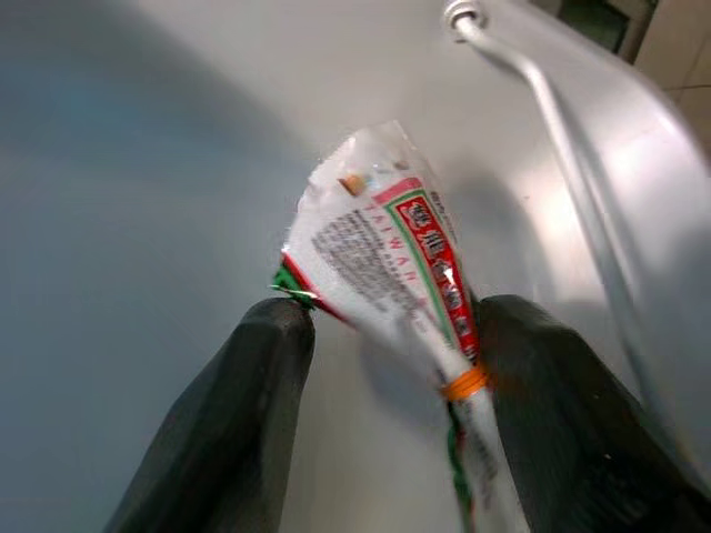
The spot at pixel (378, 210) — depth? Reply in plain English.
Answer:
The range from the camera to the spot at pixel (378, 210) is 9.5 cm.
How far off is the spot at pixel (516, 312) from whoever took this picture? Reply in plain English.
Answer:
In camera coordinates, the spot at pixel (516, 312) has a depth of 8.5 cm.
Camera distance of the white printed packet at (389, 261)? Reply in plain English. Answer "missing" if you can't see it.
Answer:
From the look of it, the white printed packet at (389, 261) is 9.3 cm from the camera.
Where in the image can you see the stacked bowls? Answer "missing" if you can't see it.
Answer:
missing
